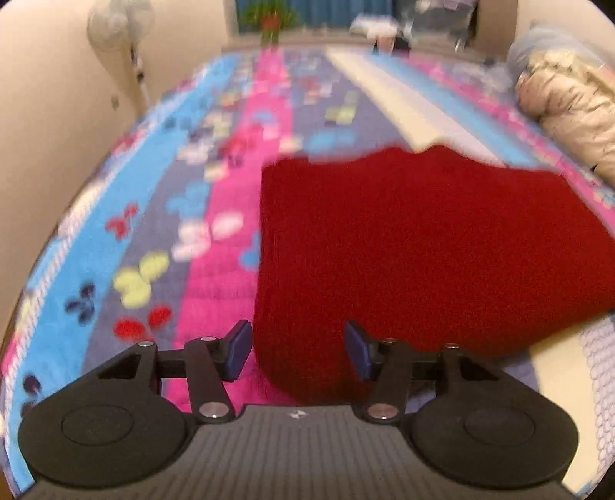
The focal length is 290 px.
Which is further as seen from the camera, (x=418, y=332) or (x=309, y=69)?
(x=309, y=69)

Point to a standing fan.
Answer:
[115,30]

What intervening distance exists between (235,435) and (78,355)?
26.7cm

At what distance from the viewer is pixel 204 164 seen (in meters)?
0.427

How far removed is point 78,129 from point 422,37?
2.395 metres

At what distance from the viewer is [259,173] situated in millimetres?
396

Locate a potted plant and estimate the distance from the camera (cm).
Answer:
(268, 19), 149.8 cm

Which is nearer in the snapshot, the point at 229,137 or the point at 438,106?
the point at 229,137

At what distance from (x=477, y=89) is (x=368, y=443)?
1209 millimetres

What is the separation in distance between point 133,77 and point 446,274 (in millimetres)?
2097

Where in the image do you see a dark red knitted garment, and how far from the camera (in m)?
(423, 246), 0.252 m

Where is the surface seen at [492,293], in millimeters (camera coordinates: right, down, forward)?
(168, 32, 208)

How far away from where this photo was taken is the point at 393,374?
0.076m

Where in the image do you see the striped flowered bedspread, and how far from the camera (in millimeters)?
(165,215), 342 millimeters

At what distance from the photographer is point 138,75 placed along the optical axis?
1.370m

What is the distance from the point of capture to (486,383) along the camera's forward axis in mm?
63

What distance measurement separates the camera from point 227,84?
771 millimetres

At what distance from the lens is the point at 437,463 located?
0.040 metres

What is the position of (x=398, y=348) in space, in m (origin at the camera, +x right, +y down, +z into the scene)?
(0.035, 0.033, 0.096)

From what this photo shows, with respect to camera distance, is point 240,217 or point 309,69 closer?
point 240,217

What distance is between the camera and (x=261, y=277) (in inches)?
9.84
